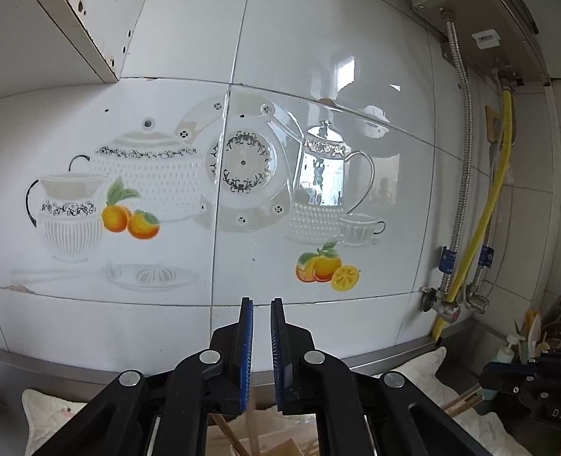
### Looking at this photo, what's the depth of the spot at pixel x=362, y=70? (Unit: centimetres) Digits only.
29.6

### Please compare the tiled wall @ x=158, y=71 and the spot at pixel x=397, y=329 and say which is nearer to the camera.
tiled wall @ x=158, y=71

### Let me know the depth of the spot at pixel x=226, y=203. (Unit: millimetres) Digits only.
270

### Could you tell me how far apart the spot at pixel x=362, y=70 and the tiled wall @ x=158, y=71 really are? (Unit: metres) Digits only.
0.256

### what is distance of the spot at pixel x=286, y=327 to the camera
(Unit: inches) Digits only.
3.7

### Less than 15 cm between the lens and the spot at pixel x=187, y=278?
No

